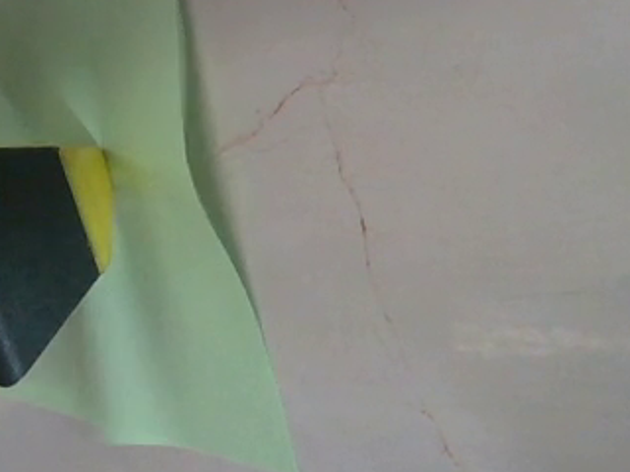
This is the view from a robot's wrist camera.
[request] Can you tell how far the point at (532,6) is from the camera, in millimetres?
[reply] approximately 136 millimetres
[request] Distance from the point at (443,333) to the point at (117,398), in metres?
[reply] approximately 0.141 metres
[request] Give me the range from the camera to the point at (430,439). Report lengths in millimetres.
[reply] approximately 188 millimetres
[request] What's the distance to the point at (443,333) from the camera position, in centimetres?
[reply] approximately 17.4 centimetres
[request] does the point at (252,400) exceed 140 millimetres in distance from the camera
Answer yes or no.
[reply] yes
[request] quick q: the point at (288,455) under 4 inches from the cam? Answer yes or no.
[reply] no
